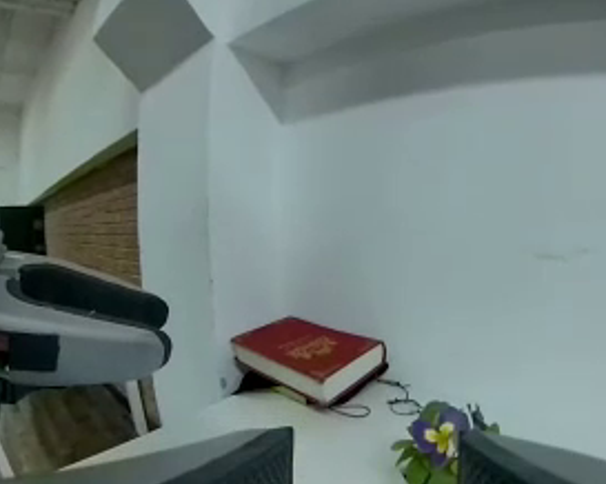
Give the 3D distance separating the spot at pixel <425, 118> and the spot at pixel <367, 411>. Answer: 50.9 cm
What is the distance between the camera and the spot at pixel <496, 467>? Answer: 7.1 cm
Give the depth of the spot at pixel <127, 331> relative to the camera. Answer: 15.7 cm
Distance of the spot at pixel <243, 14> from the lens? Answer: 60.9 cm
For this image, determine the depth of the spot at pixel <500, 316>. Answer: 45.7 cm
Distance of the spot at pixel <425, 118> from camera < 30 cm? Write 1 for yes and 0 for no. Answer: 0
